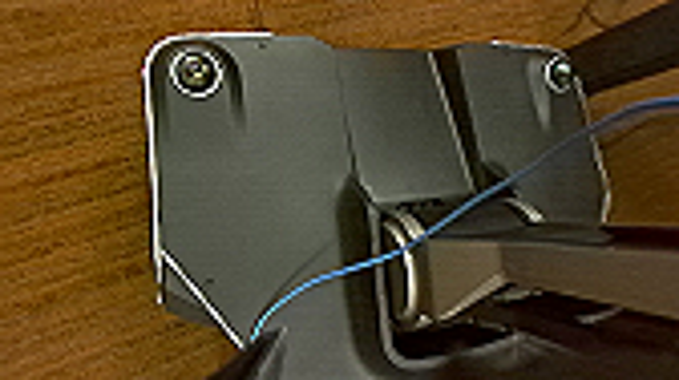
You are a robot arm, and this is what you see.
### From this vantage point, how far off is the spot at (196,313) (cm)? No need to be exact. Reply in plain English.
The spot at (196,313) sits 39 cm from the camera.

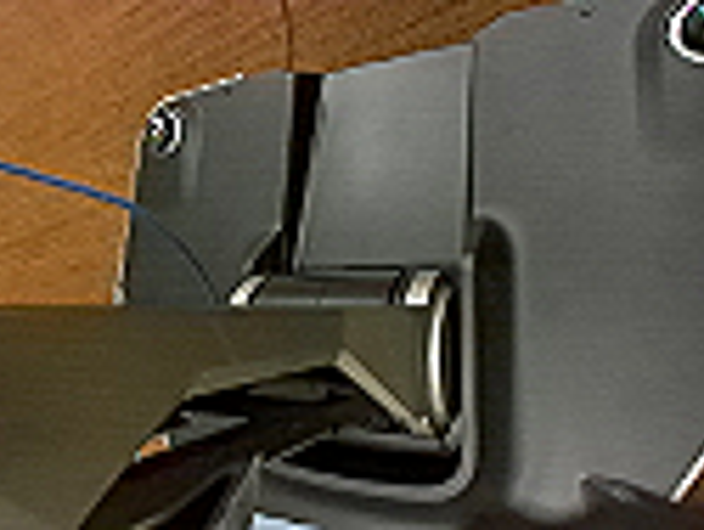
### From this vantage point, how far off is the spot at (121,273) (cm)? No need to be exact. Reply in plain English.
The spot at (121,273) sits 60 cm from the camera.

